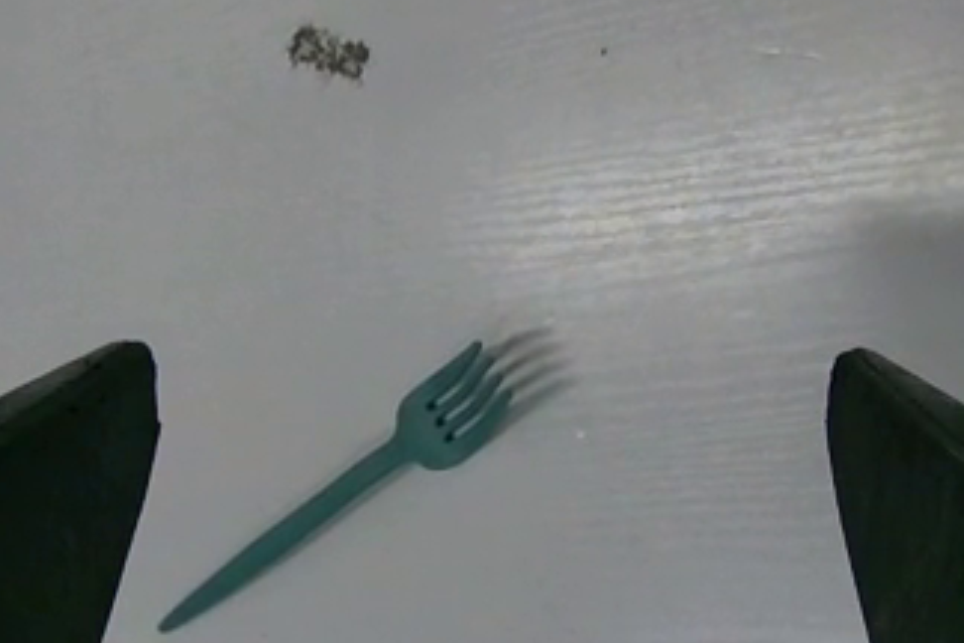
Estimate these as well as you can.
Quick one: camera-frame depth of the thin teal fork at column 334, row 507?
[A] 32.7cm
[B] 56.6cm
[A]
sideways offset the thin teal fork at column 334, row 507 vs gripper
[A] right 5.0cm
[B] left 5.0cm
[B]
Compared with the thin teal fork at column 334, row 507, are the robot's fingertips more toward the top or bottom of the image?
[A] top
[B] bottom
[A]
